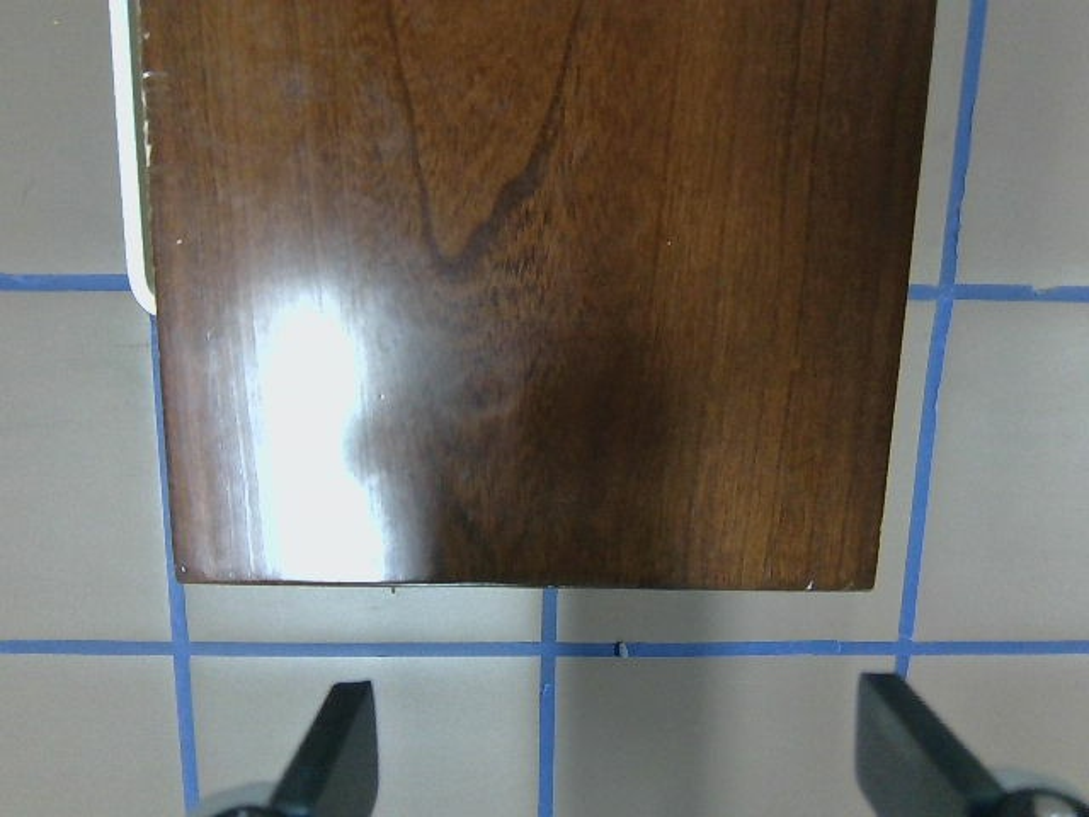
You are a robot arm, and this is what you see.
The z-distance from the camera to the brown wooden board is 0.272 m.
